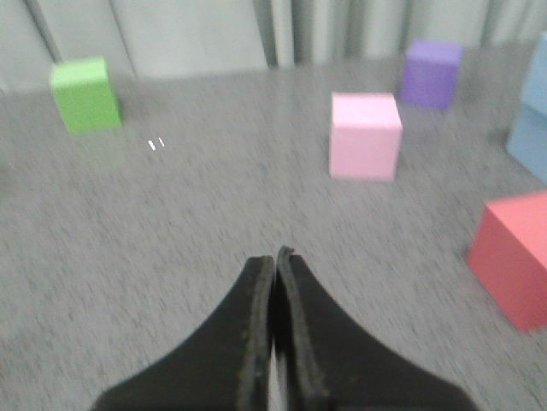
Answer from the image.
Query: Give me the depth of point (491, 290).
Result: 12.0 in from the camera.
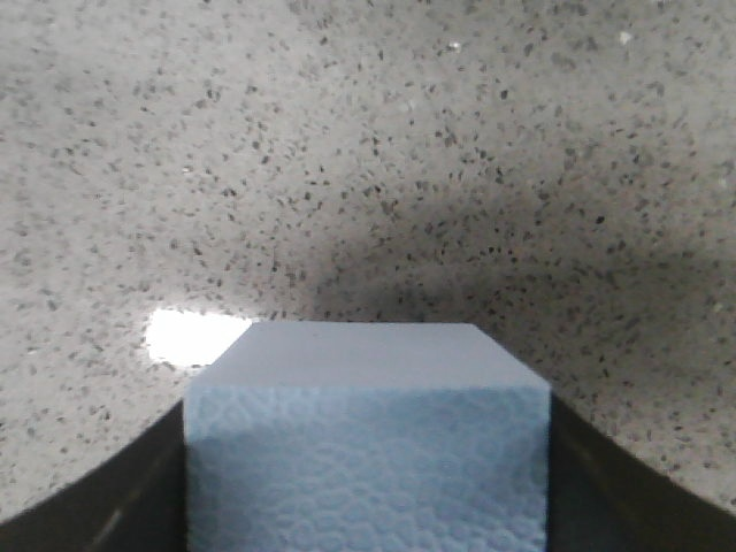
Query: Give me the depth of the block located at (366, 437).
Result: 3.6 in from the camera.
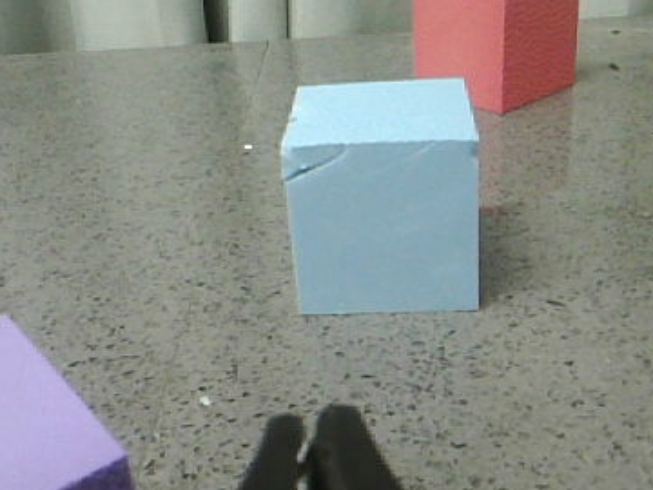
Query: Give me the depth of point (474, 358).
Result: 10.6 in from the camera.
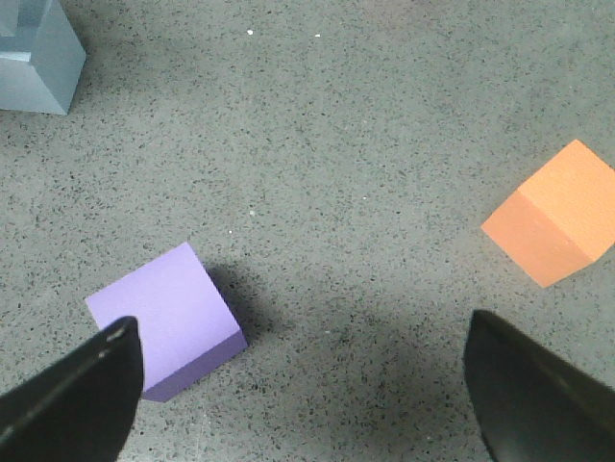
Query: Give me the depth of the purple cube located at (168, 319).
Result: 9.9 in from the camera.
